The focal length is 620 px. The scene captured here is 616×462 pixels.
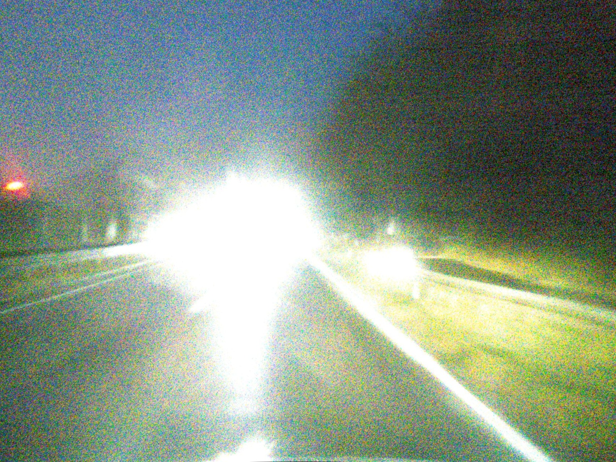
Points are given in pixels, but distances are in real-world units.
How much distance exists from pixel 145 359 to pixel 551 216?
9.66m

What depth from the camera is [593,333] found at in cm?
736

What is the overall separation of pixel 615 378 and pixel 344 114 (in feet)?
122

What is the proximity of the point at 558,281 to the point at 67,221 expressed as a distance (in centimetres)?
1635

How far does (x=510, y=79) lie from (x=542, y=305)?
455 inches

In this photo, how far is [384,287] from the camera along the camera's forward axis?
16011 millimetres

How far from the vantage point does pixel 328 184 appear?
6916 centimetres

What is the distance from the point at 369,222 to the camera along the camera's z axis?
912 inches

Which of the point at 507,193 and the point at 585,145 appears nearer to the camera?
the point at 585,145

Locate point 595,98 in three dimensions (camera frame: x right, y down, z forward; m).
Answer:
(5.97, -2.62, 12.96)

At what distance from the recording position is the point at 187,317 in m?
10.8

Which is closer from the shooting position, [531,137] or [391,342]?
[391,342]

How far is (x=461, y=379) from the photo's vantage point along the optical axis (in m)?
6.53

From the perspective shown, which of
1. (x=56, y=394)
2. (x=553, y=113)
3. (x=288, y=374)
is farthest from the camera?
(x=553, y=113)

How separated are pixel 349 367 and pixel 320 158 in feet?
202

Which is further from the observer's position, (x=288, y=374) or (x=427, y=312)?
(x=427, y=312)

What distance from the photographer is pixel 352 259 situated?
25.2 m

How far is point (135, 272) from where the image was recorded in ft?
69.6

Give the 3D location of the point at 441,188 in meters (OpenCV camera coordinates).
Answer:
(5.63, -1.72, 26.42)

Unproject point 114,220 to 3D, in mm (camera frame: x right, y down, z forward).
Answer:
(-8446, -432, 26948)

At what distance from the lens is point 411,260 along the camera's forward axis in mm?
17469

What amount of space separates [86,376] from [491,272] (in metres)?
8.91

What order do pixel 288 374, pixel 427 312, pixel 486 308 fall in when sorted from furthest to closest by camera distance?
pixel 427 312, pixel 486 308, pixel 288 374
